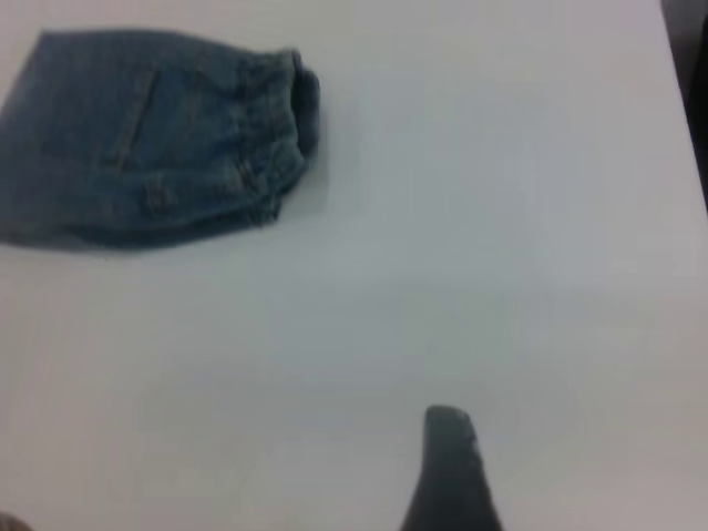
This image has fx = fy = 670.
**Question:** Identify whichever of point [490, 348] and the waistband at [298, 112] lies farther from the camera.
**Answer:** The waistband at [298, 112]

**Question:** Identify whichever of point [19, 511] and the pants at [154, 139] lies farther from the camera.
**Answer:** The pants at [154, 139]

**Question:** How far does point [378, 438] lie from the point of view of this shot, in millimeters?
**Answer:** 411 mm

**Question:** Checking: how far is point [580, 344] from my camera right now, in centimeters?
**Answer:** 43.3 cm

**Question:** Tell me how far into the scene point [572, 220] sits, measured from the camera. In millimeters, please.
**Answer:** 484 mm

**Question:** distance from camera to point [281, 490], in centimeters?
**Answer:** 39.8 cm

